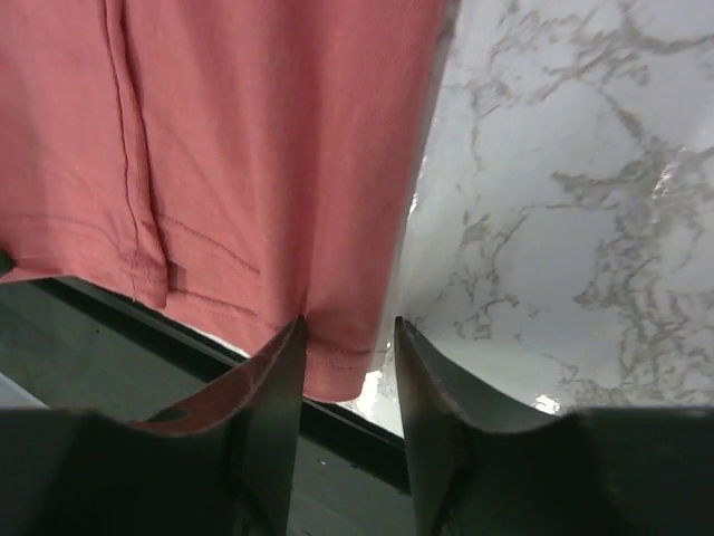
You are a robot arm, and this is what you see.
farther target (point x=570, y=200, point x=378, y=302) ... point x=378, y=302
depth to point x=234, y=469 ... 6.2 cm
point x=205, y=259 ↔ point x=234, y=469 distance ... 12.9 cm
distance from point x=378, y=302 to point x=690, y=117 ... 9.5 cm
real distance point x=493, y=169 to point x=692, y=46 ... 4.7 cm
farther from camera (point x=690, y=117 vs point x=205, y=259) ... point x=205, y=259
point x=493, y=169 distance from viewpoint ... 11.8 cm
